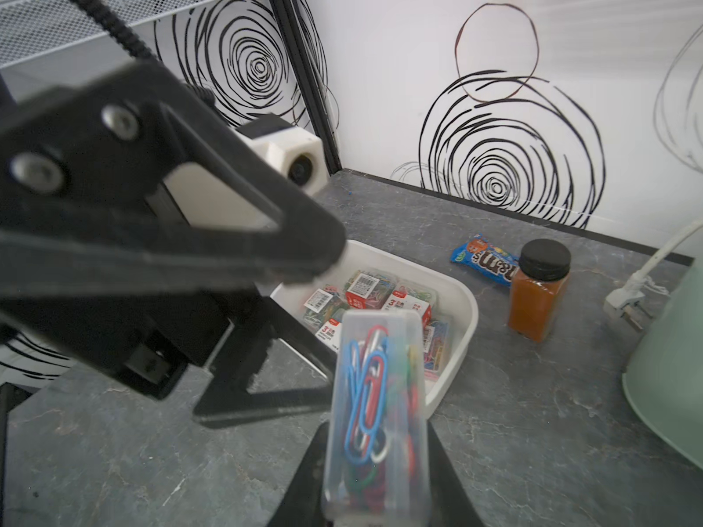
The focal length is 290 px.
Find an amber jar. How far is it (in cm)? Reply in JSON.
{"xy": [538, 282], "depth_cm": 28.0}
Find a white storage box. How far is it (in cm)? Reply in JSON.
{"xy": [457, 302], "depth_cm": 33.7}
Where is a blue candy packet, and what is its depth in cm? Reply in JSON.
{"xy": [480, 255], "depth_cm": 41.4}
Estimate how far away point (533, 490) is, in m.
0.246
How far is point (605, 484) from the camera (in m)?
0.239
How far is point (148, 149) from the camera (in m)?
0.081
